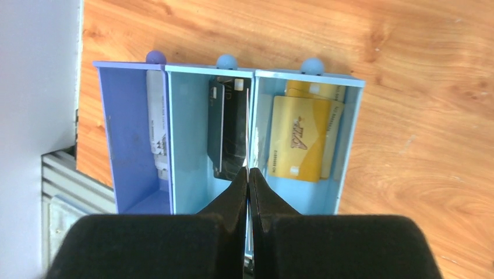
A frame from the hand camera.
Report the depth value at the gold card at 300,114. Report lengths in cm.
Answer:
It's about 24.6 centimetres away.
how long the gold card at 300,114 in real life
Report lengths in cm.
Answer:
Estimated 8.5 centimetres.
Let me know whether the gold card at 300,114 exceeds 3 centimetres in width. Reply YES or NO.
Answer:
YES.
